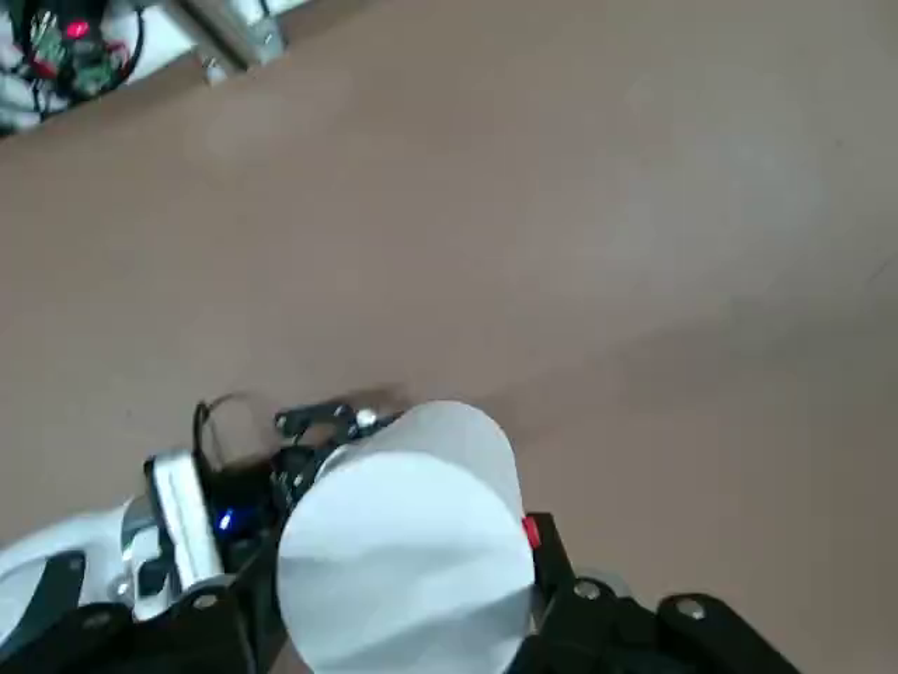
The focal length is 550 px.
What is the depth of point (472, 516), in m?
0.12
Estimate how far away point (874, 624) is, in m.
0.46
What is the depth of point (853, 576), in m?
0.47
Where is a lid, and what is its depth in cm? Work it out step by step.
Position in the image: (406, 541)
Endpoints: (279, 562), (532, 562)
Apparent span = 532 - 279 = 253 px
Real span ≈ 5.5 cm
Depth = focal length · real span / apparent span = 550 · 5.5 / 253 = 12.0 cm
